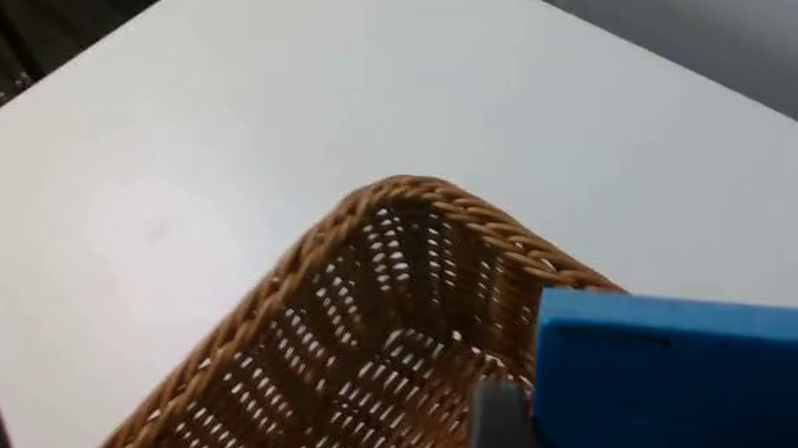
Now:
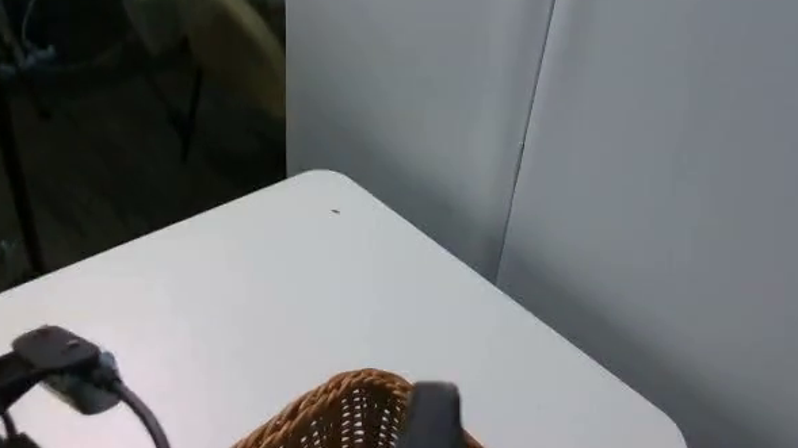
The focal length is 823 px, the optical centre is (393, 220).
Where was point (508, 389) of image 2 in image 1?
[590, 133]
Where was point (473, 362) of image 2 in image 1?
[540, 109]
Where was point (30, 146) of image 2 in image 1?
out of view
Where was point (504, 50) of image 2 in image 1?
out of view
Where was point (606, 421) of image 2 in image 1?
[723, 149]
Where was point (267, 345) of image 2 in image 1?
[282, 140]
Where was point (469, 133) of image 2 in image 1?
out of view
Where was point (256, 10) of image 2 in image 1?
out of view
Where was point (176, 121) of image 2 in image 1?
out of view
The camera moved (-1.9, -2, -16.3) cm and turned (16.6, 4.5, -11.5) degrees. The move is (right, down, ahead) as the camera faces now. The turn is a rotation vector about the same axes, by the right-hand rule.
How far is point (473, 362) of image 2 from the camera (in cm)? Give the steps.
Match in image 1: (540, 109)
Lens distortion: small
Corrected for the turn = (540, 109) rotated by (-16.6, -4.5, 11.5) degrees = (470, 373)
Parallax in y = 373 − 362 = 11 px
Pixels from centre = 373 − 220 = 153 px
Depth = (focal length × move down − pixels from centre × move ahead) / parallax = (823 × (-2) − 153 × (-16.3)) / 11 = (-1646 − (-2493.9)) / 11 = 847.9 / 11 = 77.1 cm
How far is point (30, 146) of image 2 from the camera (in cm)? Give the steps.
Match in image 1: out of view, so can't triangulate
Depth ≈ 239.8 cm
